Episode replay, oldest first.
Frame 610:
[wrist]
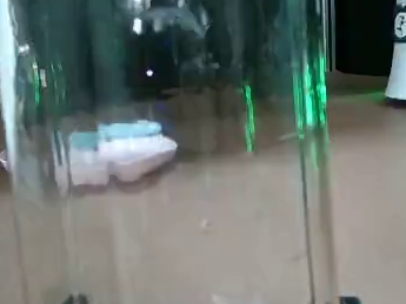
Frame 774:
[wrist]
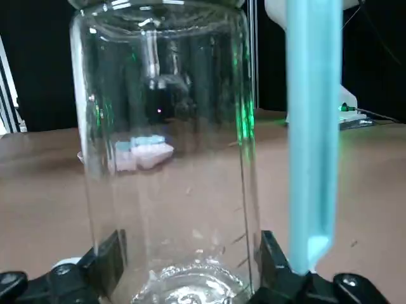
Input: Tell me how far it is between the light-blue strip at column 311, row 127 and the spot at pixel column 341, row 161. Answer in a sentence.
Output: A straight line from the light-blue strip at column 311, row 127 to the spot at pixel column 341, row 161 would be 340 millimetres long.
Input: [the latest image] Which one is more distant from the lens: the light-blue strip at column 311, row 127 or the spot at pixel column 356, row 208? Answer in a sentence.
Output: Ranking the light-blue strip at column 311, row 127 and the spot at pixel column 356, row 208 by depth, the farther comes out as the spot at pixel column 356, row 208.
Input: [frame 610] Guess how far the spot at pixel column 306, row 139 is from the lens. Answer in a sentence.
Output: The range from the camera to the spot at pixel column 306, row 139 is 106 millimetres.
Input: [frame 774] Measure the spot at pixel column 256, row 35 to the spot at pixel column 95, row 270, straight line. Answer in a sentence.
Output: The spot at pixel column 256, row 35 and the spot at pixel column 95, row 270 sit about 1349 millimetres from each other.
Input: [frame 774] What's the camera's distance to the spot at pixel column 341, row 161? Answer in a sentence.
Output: The spot at pixel column 341, row 161 is at a depth of 382 millimetres.
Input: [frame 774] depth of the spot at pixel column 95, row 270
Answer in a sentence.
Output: The depth of the spot at pixel column 95, row 270 is 109 millimetres.
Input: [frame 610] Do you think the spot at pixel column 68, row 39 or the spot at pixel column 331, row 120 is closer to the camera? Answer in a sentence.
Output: When the spot at pixel column 68, row 39 and the spot at pixel column 331, row 120 are compared by distance to the camera, the closer is the spot at pixel column 68, row 39.
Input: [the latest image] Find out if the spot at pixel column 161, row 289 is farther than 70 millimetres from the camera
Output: Yes.
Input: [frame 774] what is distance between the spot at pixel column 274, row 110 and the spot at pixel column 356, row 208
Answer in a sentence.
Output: The distance separating the spot at pixel column 274, row 110 and the spot at pixel column 356, row 208 is roughly 1038 millimetres.
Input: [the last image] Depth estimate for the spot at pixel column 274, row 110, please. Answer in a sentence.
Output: From where the picture was taken, the spot at pixel column 274, row 110 is about 1218 millimetres away.
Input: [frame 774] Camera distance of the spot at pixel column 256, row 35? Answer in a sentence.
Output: The z-distance from the camera to the spot at pixel column 256, row 35 is 1243 millimetres.
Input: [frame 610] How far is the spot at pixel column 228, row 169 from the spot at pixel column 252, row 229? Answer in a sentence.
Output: As the crow flies, the spot at pixel column 228, row 169 to the spot at pixel column 252, row 229 is 15 millimetres.
